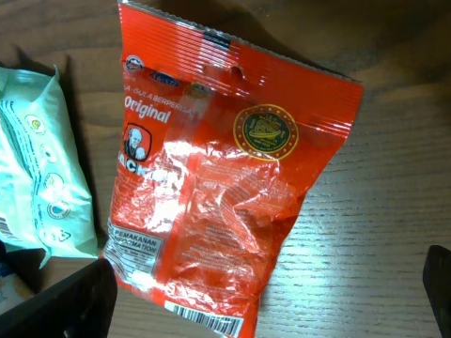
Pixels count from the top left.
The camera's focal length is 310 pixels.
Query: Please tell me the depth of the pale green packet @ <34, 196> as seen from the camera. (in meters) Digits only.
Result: 0.190
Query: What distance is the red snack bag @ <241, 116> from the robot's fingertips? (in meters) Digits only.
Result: 0.071
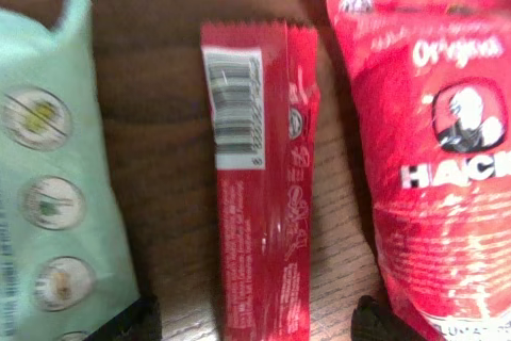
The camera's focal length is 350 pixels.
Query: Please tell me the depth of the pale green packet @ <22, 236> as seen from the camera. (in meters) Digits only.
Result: 0.073
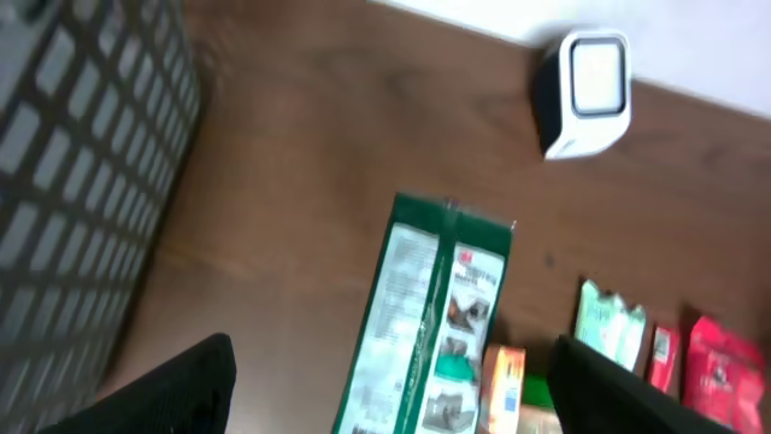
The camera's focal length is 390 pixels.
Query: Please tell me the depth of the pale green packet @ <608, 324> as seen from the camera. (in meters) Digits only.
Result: 0.416
